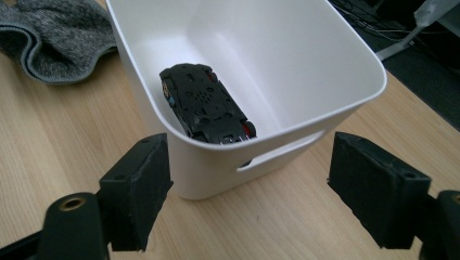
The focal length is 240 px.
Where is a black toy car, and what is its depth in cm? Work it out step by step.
Location: (207, 105)
Edge pixels: (181, 124), (226, 91)
Size in the image = sqrt((226 - 181)**2 + (124 - 91)**2) = 56 px
Actual size ~ 6.3 cm
Depth = focal length * actual size / size in the image = 240 * 6.3 / 56 = 27.0 cm
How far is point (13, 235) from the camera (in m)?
0.203
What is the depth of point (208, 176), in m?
0.172
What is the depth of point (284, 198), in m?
0.274
